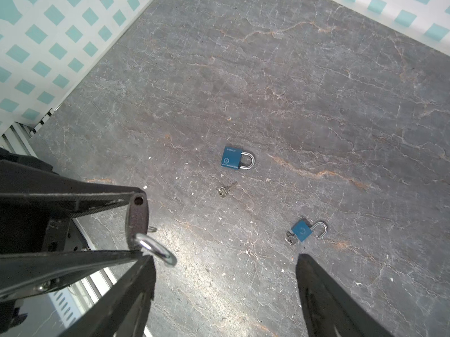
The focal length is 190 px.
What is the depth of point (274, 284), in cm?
31.5
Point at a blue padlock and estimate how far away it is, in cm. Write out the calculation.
Location: (233, 153)
Opposite edges: (236, 169), (240, 149)
Span in pixels = sqrt((240 - 236)^2 + (169 - 149)^2) = 20 px
True span: about 3.7 cm
Distance from the camera = focal length * true span / span in pixels = 190 * 3.7 / 20 = 35.1 cm
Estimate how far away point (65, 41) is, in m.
0.494
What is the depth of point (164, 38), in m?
0.481
